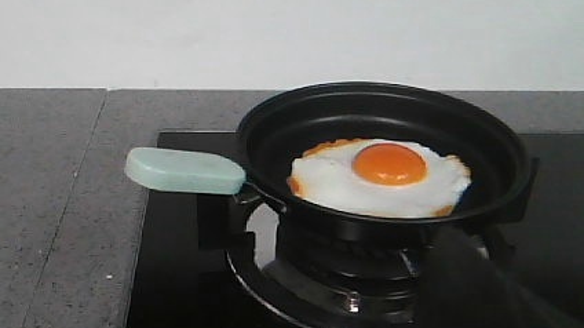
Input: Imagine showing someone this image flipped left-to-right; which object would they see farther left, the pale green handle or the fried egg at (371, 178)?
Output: the fried egg
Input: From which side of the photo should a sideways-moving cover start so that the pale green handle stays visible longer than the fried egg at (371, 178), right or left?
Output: right
